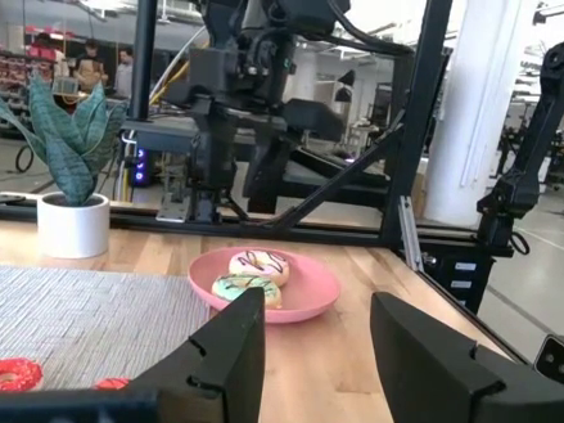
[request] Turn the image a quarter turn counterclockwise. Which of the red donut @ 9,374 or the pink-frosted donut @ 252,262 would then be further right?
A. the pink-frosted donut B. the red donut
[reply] B.
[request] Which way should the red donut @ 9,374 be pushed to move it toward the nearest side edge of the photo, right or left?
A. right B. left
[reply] B.
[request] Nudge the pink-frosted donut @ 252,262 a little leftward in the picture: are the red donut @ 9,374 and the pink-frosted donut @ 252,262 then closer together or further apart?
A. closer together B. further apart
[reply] A.
